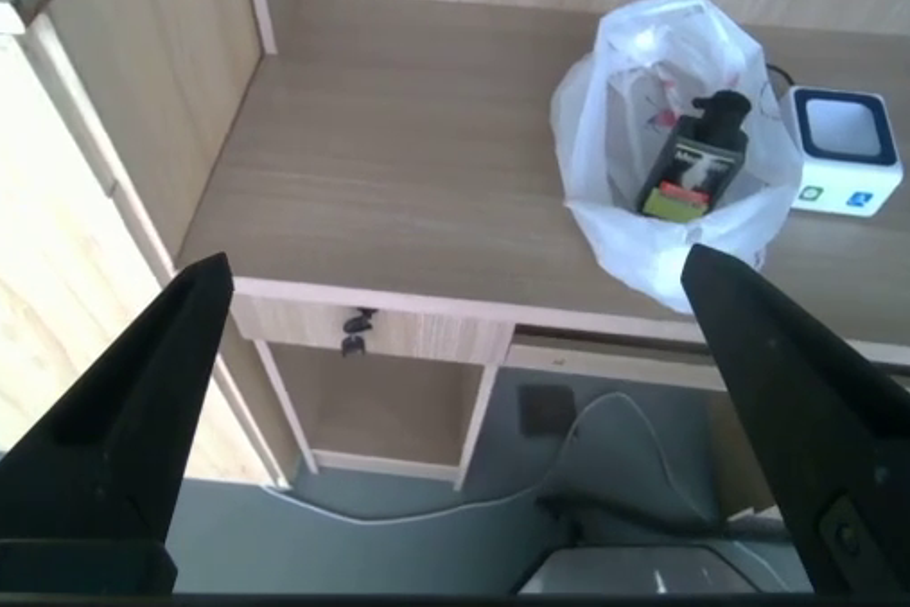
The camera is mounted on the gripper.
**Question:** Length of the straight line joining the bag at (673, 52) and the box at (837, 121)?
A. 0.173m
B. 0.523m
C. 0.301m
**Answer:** A. 0.173m

